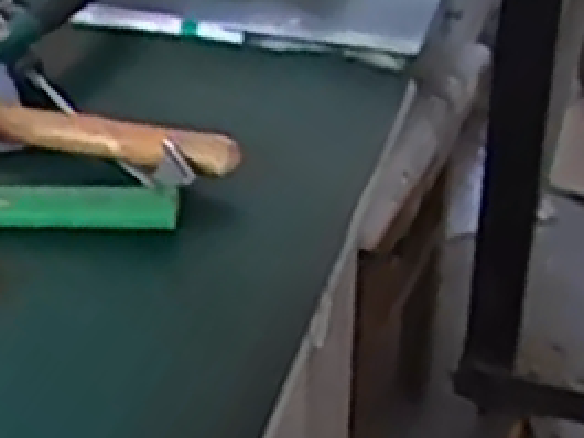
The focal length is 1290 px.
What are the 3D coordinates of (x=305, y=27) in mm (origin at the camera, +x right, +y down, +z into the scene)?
(8, -119, 802)

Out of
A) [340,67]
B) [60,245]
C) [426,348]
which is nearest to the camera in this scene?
[60,245]

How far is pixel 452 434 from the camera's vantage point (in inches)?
58.30

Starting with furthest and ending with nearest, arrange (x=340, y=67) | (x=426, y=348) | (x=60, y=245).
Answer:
1. (x=426, y=348)
2. (x=340, y=67)
3. (x=60, y=245)

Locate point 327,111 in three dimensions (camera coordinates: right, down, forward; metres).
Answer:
(0.020, -0.064, 0.765)

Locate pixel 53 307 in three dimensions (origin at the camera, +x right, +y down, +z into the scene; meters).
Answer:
(-0.116, 0.043, 0.623)

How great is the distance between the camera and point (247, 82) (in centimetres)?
76.1

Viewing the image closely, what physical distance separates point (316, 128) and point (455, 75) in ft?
1.833

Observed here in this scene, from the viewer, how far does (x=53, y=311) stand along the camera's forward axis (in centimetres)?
62.2

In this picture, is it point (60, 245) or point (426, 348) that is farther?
point (426, 348)

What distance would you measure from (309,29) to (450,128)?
486mm

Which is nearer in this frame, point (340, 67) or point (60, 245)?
point (60, 245)

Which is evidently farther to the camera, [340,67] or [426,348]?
[426,348]

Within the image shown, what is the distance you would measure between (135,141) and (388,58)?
0.187 meters

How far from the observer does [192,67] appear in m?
0.773

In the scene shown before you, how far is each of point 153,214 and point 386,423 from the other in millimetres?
866

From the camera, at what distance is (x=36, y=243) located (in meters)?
0.640

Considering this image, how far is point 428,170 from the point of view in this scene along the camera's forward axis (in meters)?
1.227

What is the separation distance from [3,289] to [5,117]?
121 millimetres

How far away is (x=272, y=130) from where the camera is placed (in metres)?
0.747

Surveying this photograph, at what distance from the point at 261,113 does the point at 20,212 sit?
0.173m

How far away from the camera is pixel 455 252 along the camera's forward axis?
5.810ft

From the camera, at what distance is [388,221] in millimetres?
1208
